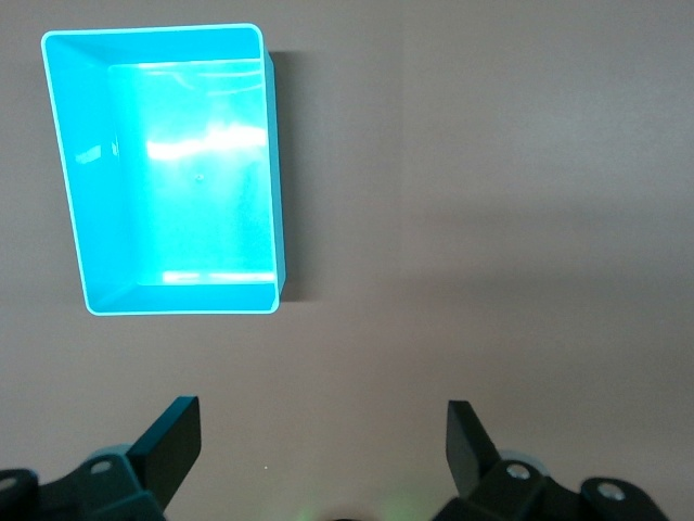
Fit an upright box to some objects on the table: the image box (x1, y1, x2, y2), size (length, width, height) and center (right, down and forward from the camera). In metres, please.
- blue plastic bin: [42, 24, 285, 315]; [0.326, 0.246, 0.092]; [-0.204, -0.102, 0.532] m

